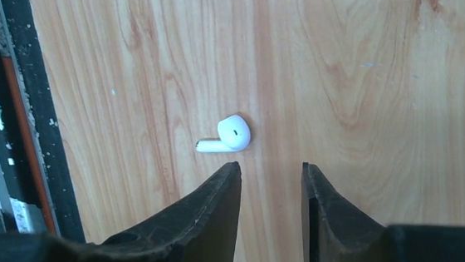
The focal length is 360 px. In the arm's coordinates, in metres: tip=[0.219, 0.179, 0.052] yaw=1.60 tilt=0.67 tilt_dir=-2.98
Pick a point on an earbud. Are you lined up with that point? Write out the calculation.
Earbud: at (233, 131)
Spot straight below the gripper: (278, 149)
Error right in the picture ≈ -0.021 m
Error up in the picture ≈ 0.013 m
Picture right, in the arm's axes = (cos(yaw), sin(yaw)) = (cos(1.60), sin(1.60)) = (-0.029, 1.000)
Picture up, in the arm's axes = (-sin(yaw), cos(yaw)) = (-1.000, -0.029)
Move = error right × picture right + error up × picture up = -0.021 × (-0.029, 1.000) + 0.013 × (-1.000, -0.029) = (-0.012, -0.021) m
New position = tip + move = (0.219, 0.179) + (-0.012, -0.021) = (0.207, 0.158) m
Distance to move = √((-0.012)² + (-0.021)²) = 0.024 m
Lined up (within 0.02 m)? 0.024 ≥ 0.02, so no
